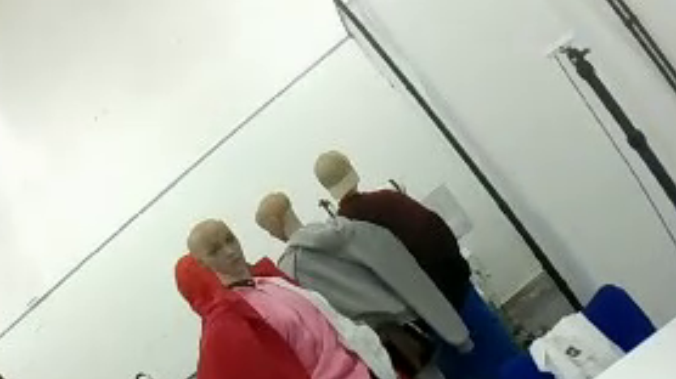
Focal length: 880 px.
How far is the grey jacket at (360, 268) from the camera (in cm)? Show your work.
True size: about 76.2 cm
Edge pixels: (303, 228), (466, 343)
Size in the image = sqrt((466 - 303)^2 + (343 - 228)^2) = 199 px
Depth = focal length * true size / size in the image = 880 * 76.2 / 199 = 337.0 cm
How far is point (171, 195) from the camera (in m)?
5.292
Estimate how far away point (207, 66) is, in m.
5.043
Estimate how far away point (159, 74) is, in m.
5.087
